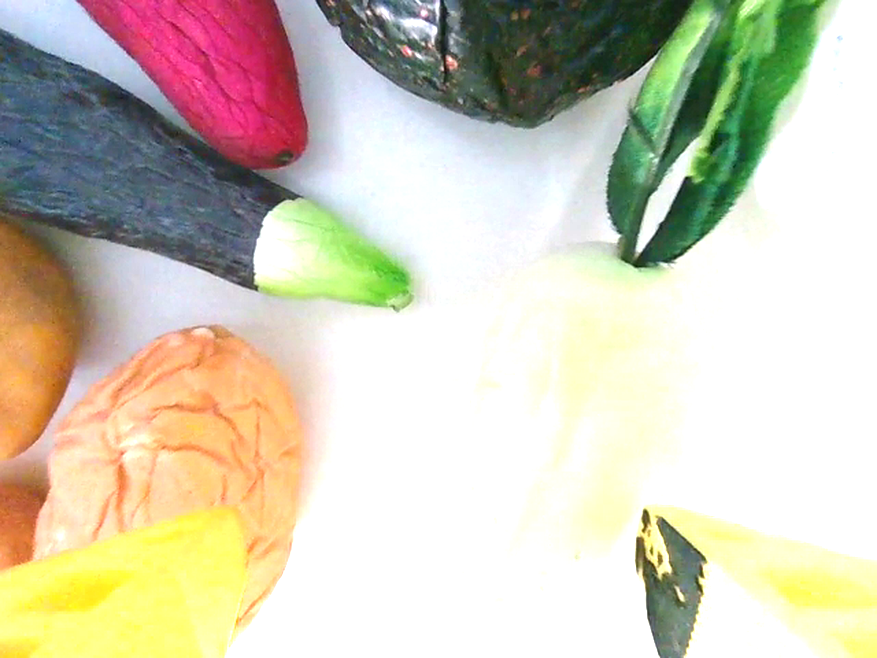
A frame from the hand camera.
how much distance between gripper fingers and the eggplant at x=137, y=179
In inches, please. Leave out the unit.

3.5

